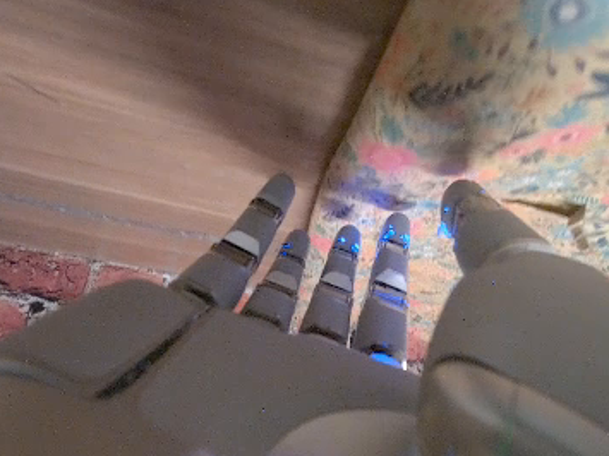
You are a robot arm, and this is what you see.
- far object the spot at pixel x=6, y=50 vs the spot at pixel x=378, y=54: spot at pixel x=6, y=50
- the spot at pixel x=129, y=251 range from camera (cm): 50.5
- the spot at pixel x=369, y=42 distance from viewpoint (cm): 12.0
- lens-to-spot at pixel x=249, y=21 distance (cm): 12.3
- true distance the spot at pixel x=249, y=21 to the spot at pixel x=393, y=144 (cm): 6.5
- the spot at pixel x=433, y=31 to the spot at pixel x=369, y=42 straight line (cm): 2.1
- the spot at pixel x=6, y=50 → the spot at pixel x=378, y=54 length (cm): 14.3
